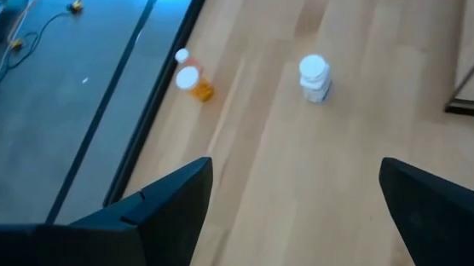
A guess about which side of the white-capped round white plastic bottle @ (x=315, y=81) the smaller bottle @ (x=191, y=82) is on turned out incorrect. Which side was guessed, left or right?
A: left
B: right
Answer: B
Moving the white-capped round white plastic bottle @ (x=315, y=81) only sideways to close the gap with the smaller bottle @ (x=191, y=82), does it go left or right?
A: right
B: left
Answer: B
